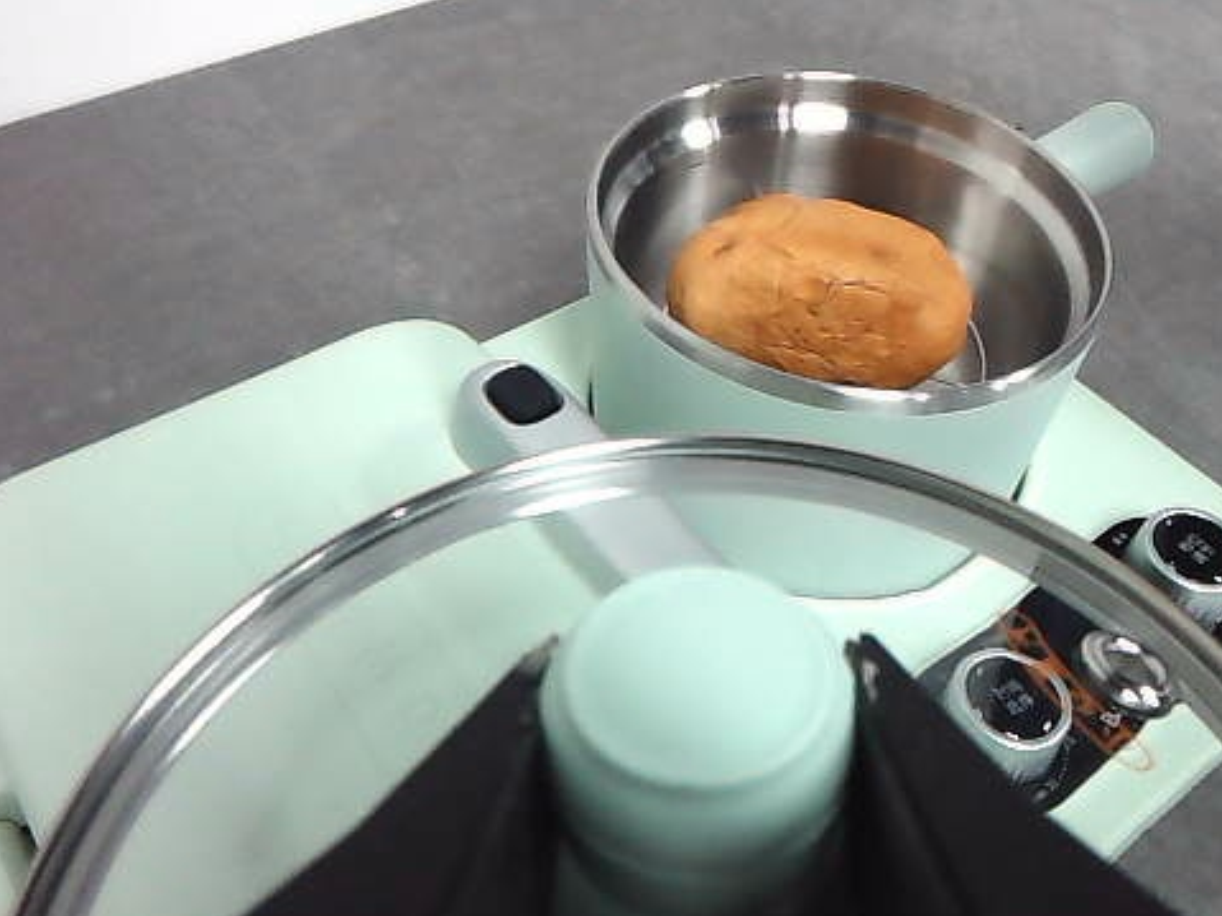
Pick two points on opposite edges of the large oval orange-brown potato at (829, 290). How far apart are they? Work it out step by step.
True span ≈ 9.0 cm
Edge pixels: (679, 247), (968, 330)
Span in pixels = sqrt((968 - 679)^2 + (330 - 247)^2) = 301 px
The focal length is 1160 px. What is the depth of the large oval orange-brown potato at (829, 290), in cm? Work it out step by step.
Distance from the camera = focal length * true span / span in pixels = 1160 * 9.0 / 301 = 34.7 cm
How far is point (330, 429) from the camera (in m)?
0.349
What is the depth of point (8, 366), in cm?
46.7
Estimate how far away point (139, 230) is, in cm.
53.0
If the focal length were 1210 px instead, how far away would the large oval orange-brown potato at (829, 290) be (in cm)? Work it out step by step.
Distance from the camera = focal length * true span / span in pixels = 1210 * 9.0 / 301 = 36.2 cm
